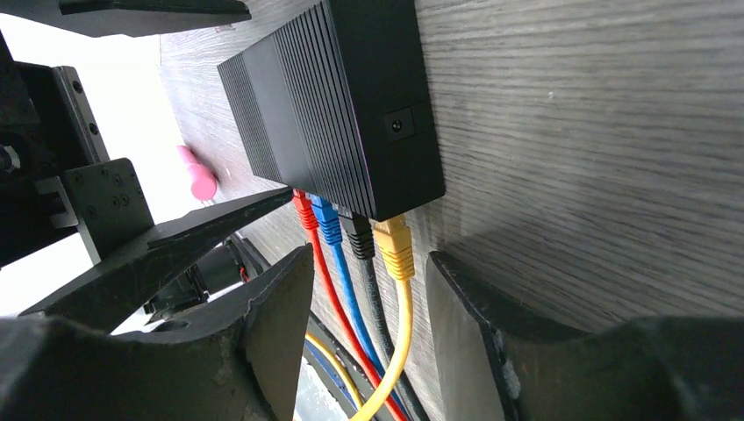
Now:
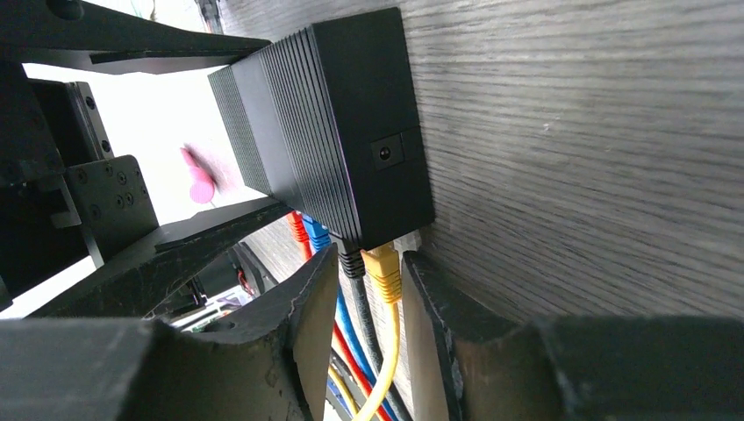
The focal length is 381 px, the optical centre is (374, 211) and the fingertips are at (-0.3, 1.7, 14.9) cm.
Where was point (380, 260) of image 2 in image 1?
[392, 235]
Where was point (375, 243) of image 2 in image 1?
[388, 216]
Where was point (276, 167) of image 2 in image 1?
[287, 154]
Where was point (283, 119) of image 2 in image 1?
[296, 102]
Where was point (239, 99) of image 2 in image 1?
[249, 86]
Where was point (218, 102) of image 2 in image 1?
[227, 92]
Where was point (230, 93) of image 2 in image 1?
[240, 81]
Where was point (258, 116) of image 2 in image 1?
[269, 102]
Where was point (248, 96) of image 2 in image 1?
[259, 82]
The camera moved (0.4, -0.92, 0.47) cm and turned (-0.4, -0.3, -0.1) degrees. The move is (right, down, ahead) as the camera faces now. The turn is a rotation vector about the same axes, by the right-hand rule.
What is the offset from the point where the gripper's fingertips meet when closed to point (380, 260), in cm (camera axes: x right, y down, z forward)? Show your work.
Same point in image 1: (392, 235)
Lens distortion: small
Corrected for the turn = (392, 235) rotated by (0.4, 0.3, 0.1) degrees = (394, 232)
Disparity in y = 232 - 260 = -28 px
Pixels from centre = 232 - 211 = 21 px
Depth = (focal length * move down - pixels from centre * move ahead) / disparity = (381 * (-0.92) - 21 * 0.47) / (-28) = (-350.52 - 9.87) / (-28) = -360.39 / (-28) = 12.9 cm
Right of the camera = (x - centre x) * depth / focal length = (380 - 374) * 12.9 / 381 = 0.2 cm
Down from the camera = (y - centre y) * depth / focal length = (260 - 211) * 12.9 / 381 = 1.7 cm
From the fingertips = (right, down, depth) - fingertips = (0.2, 1.7, 12.9) - (-0.3, 1.7, 14.9) = (0.5, 0.0, -2.0) cm
Would closing now pinch that exact spot? maybe
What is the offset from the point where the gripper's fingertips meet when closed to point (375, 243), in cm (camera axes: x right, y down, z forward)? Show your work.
Same point in image 1: (388, 216)
Lens distortion: small
Corrected for the turn = (388, 216) rotated by (0.4, 0.3, 0.1) degrees = (390, 213)
Disparity in y = 213 - 243 = -30 px
Pixels from centre = 213 - 211 = 2 px
Depth = (focal length * move down - pixels from centre * move ahead) / disparity = (381 * (-0.92) - 2 * 0.47) / (-30) = (-350.52 - 0.94) / (-30) = -351.46 / (-30) = 11.7 cm
Right of the camera = (x - centre x) * depth / focal length = (375 - 374) * 11.7 / 381 = 0.0 cm
Down from the camera = (y - centre y) * depth / focal length = (243 - 211) * 11.7 / 381 = 1.0 cm
From the fingertips = (right, down, depth) - fingertips = (0.0, 1.0, 11.7) - (-0.3, 1.7, 14.9) = (0.3, -0.7, -3.2) cm
Would closing now pinch that exact spot? no
